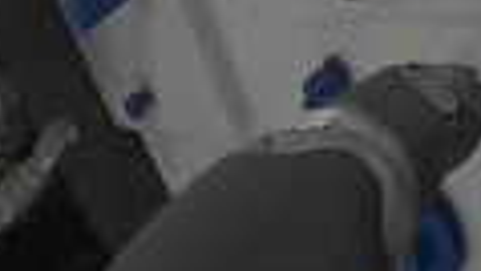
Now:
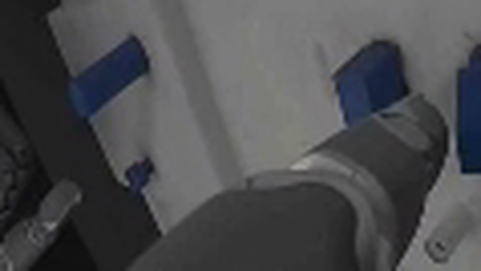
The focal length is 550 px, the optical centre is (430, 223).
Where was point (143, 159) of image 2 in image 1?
[141, 88]
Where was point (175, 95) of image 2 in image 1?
[171, 9]
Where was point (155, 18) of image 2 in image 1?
out of view
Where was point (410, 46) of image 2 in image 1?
out of view
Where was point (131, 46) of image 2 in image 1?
out of view
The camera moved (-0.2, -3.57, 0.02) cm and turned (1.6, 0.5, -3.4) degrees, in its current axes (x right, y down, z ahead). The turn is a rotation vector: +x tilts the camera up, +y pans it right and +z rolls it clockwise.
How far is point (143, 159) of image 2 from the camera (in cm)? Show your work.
Same point in image 1: (141, 88)
Lens distortion: too large to triangulate
Depth ≈ 29.0 cm
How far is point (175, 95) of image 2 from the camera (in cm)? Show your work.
Same point in image 1: (171, 9)
Lens distortion: too large to triangulate
Depth ≈ 23.1 cm
